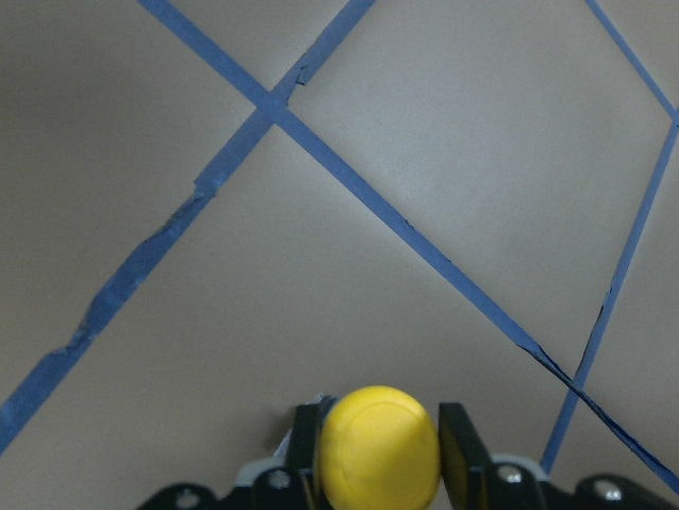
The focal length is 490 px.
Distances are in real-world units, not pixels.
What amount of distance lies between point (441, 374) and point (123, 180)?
0.176 m

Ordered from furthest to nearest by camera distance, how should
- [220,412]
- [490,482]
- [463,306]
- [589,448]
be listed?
1. [589,448]
2. [463,306]
3. [220,412]
4. [490,482]

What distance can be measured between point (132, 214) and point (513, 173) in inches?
8.32

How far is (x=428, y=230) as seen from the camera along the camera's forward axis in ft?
0.851

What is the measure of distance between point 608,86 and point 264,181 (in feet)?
0.877

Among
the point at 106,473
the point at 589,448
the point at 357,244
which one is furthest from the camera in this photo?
the point at 589,448

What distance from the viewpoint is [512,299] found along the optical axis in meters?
0.284

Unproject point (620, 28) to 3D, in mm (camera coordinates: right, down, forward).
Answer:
(203, -164, 354)

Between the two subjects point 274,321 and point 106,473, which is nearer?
point 106,473

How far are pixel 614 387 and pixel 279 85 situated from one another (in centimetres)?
28.0

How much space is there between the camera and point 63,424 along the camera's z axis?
175 mm

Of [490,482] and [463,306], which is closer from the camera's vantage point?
[490,482]

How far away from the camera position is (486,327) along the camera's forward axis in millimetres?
274

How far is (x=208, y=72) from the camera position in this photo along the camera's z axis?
210 mm

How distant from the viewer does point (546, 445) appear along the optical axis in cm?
28.8

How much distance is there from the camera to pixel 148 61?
0.649 feet

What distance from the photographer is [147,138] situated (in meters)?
0.196

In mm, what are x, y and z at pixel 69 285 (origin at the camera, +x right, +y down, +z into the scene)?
(-98, 11, 179)

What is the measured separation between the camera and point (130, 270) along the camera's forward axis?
0.624ft

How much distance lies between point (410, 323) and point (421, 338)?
11 mm

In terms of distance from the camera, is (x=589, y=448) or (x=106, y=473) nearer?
(x=106, y=473)

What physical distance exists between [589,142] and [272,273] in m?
0.239

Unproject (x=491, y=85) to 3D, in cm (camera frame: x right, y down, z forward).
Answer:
(8.8, -9.9, 28.8)
